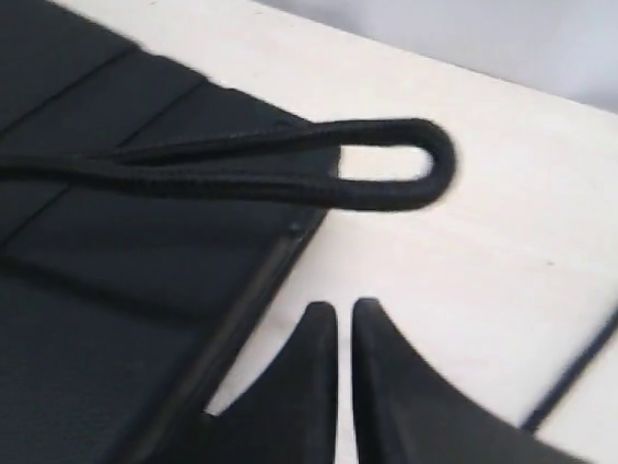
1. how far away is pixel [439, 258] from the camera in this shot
27.9 cm
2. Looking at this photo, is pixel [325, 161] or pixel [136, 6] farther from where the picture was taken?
Pixel [136, 6]
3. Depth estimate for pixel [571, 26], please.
35.6 cm
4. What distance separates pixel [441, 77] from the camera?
38.8 cm
